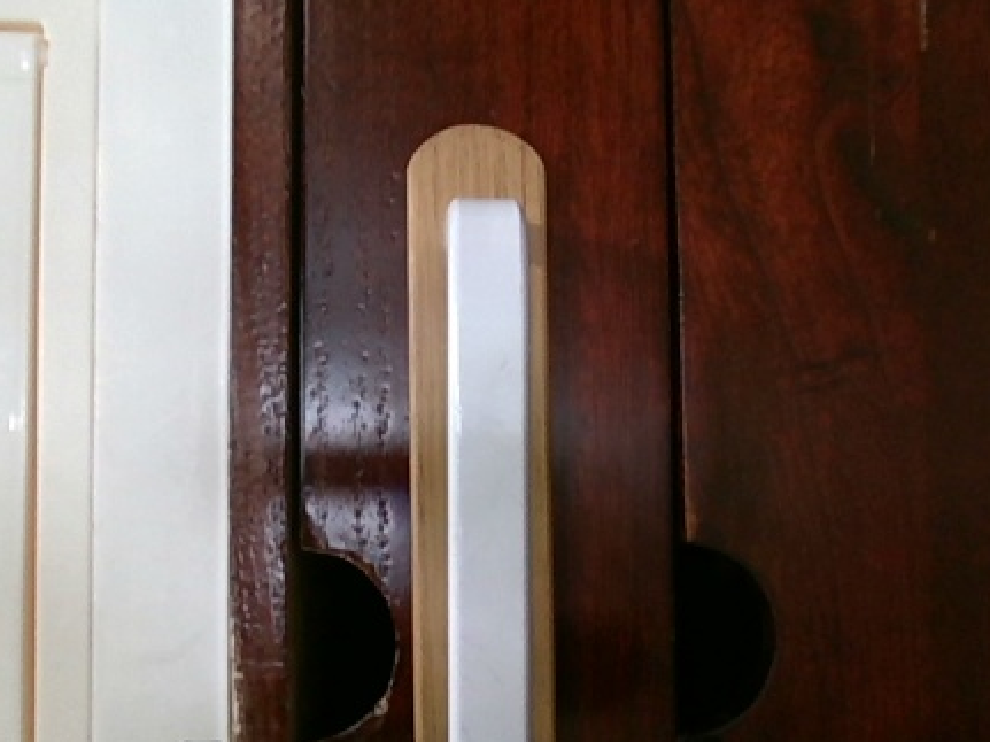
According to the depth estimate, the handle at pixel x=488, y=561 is 0.157 meters from the camera.
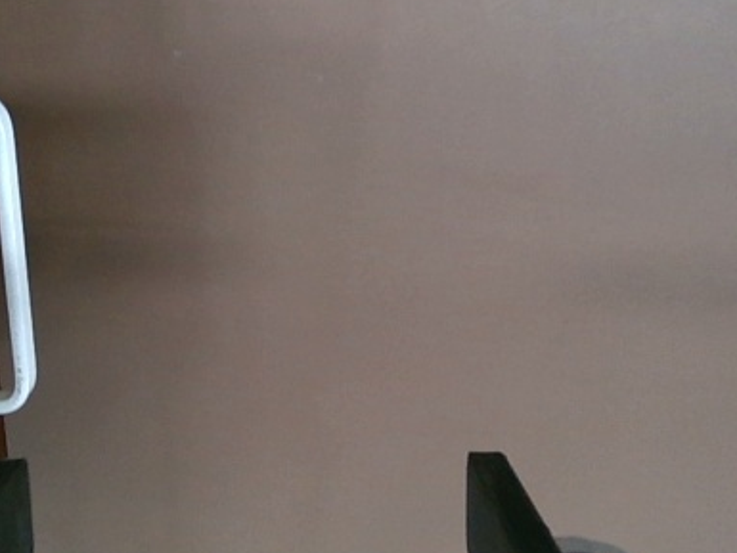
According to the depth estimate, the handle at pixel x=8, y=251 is 0.373 meters from the camera.
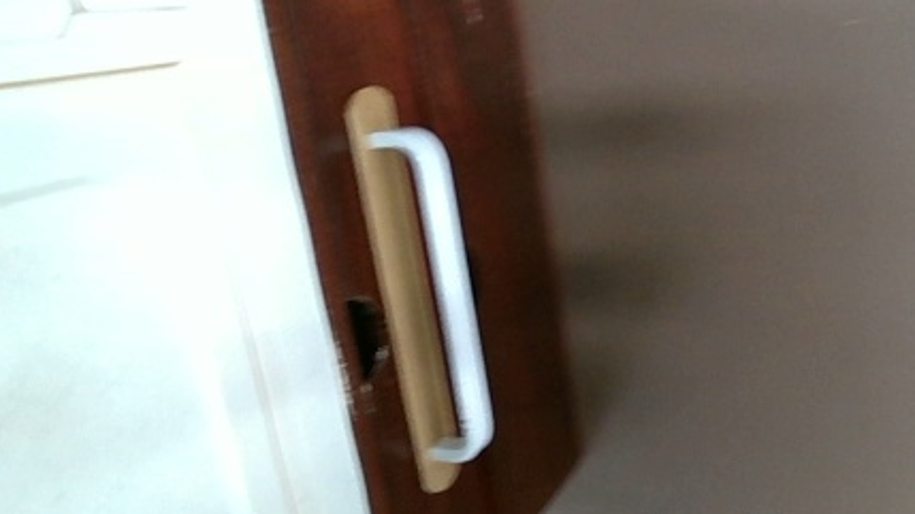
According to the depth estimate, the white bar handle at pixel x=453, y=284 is 0.394 meters from the camera.
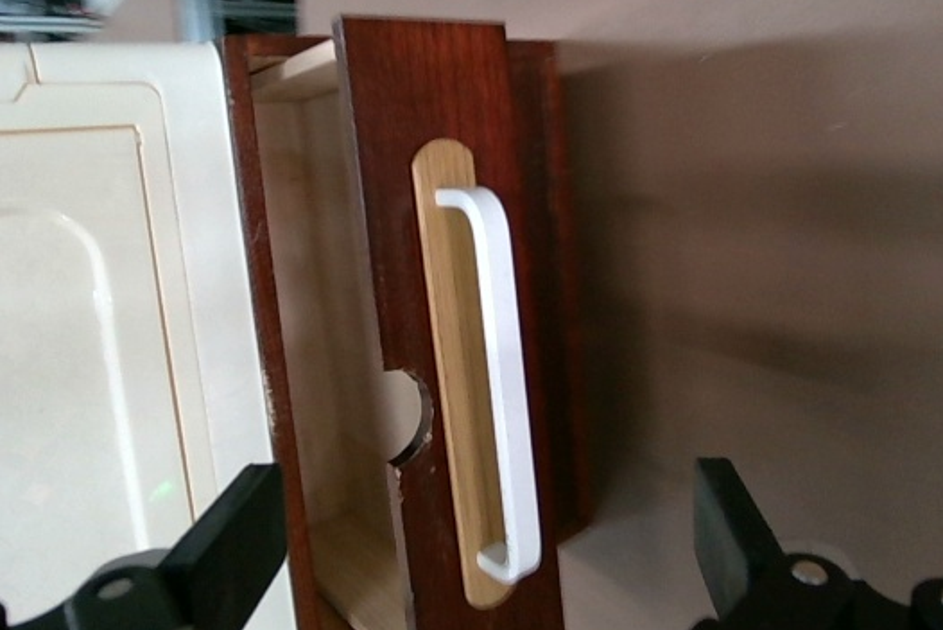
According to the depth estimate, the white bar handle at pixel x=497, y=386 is 0.275 meters from the camera.
